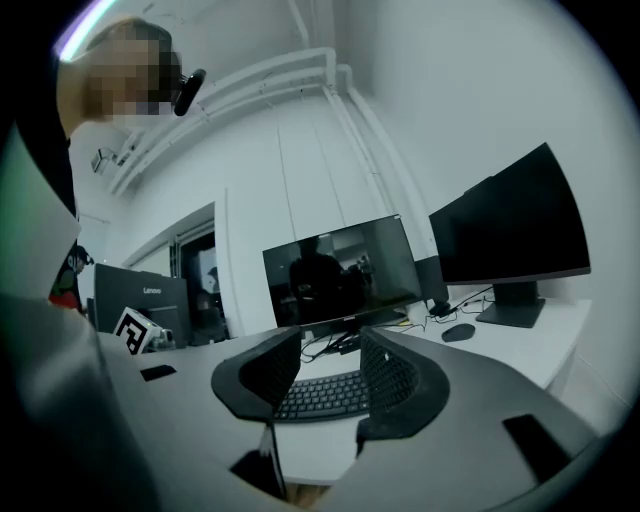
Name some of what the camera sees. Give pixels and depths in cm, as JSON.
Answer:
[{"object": "keyboard", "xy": [323, 393], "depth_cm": 27.7}]

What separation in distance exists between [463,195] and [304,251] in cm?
65.3

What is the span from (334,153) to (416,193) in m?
0.620

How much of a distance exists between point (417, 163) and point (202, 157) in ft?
6.291

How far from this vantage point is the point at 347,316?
55.8cm

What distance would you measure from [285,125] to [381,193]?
1.064m

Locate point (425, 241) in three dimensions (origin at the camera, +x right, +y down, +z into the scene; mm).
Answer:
(523, -67, 723)

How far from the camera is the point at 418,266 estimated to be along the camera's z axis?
65.7 centimetres

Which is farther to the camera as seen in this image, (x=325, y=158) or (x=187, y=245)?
(x=187, y=245)

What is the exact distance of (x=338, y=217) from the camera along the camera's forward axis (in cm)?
87.5

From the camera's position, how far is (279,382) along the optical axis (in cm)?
7.5

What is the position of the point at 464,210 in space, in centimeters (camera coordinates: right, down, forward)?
(49.3, -15.7, 42.2)

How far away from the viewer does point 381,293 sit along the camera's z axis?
55.4cm

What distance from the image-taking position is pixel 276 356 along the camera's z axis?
0.252 ft

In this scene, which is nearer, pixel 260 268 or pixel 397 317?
pixel 397 317

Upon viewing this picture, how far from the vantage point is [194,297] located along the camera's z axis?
1097 mm

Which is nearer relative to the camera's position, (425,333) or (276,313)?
(425,333)

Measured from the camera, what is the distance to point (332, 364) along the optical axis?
431 millimetres
